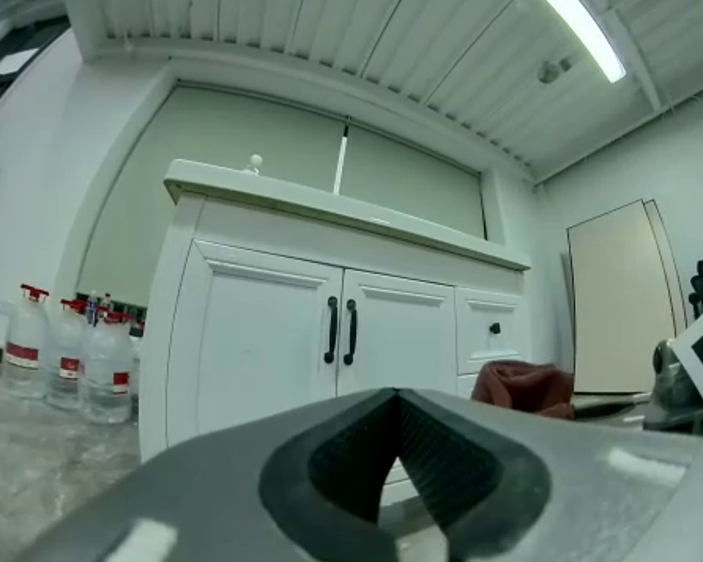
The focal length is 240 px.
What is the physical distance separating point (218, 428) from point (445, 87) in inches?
109.76

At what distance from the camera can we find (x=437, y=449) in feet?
0.249

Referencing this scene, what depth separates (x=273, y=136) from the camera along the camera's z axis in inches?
71.65

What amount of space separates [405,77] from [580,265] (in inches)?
101.27

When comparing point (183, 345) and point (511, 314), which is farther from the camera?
point (511, 314)

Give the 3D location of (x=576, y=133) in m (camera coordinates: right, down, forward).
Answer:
(2.542, -1.741, 1.717)

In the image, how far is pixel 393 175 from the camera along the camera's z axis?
2.098 metres

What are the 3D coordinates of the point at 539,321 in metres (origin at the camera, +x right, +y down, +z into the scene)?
(1.936, 0.455, 1.991)

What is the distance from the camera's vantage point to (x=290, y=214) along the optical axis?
1.547 ft

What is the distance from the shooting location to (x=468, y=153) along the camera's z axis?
2.283m

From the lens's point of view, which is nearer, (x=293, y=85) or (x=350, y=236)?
(x=350, y=236)

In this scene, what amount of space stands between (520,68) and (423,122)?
1090 mm

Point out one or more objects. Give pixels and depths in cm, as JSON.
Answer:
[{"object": "cabinet", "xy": [309, 337], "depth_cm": 43.7}]

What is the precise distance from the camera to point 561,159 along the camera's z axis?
2117 mm

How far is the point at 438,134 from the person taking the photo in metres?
2.133

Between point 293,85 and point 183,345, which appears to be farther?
point 293,85

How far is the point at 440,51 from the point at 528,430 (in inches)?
100.32

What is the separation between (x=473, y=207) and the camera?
2354 millimetres
